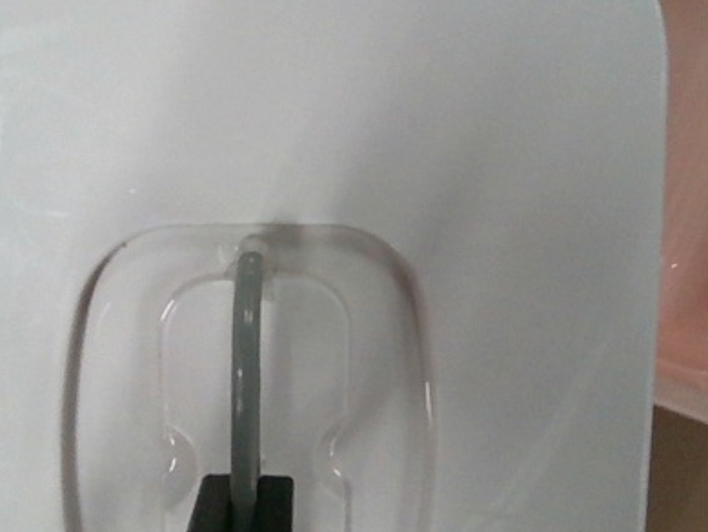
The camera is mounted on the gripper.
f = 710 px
<question>What's the depth of point [341, 419] in this frame in inches?</question>
<answer>7.4 inches.</answer>
<question>Compute the norm of the vector from point [659, 183] to point [193, 44]. Report lengths in inches.</question>
<answer>4.8 inches.</answer>
<question>Is it more than 10 inches from the camera to point [659, 183]?</question>
<answer>Nope.</answer>
<question>What's the distance to point [230, 108] from the camera position in inches?</question>
<answer>6.7 inches.</answer>
<question>Quick check: how far is point [230, 108] from point [432, 161] in inches?</question>
<answer>2.0 inches.</answer>
<question>Find the depth of point [193, 44]. Report lengths in inches.</question>
<answer>6.5 inches.</answer>
<question>Point [84, 301] — depth in inches?</question>
<answer>6.7 inches.</answer>
<question>How far does point [306, 239] sit from point [341, 419] in inches?</question>
<answer>1.9 inches.</answer>
